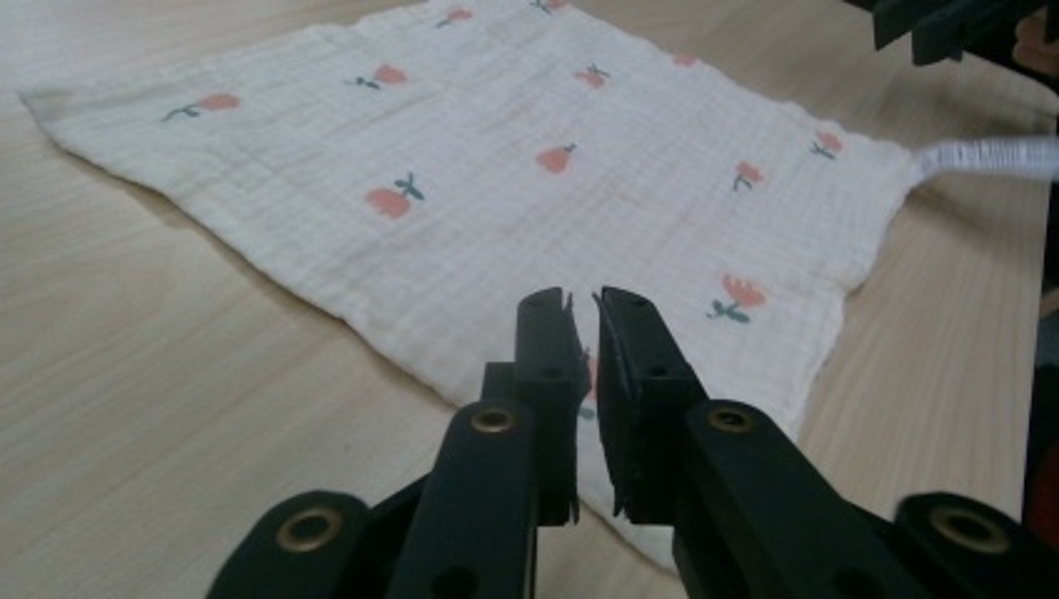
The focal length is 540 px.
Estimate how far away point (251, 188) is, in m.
0.198
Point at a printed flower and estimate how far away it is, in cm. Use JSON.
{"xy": [216, 103], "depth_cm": 22.6}
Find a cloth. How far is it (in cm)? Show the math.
Position in the image: (445, 155)
Endpoints: (187, 63), (832, 342)
Size in the image = √((832 - 187)² + (342 - 63)²) = 703 px
True size ≈ 29.4 cm
Distance from the camera = focal length × true size / size in the image = 540 × 29.4 / 703 = 22.6 cm
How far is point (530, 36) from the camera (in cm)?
32.0
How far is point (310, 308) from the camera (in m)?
0.170
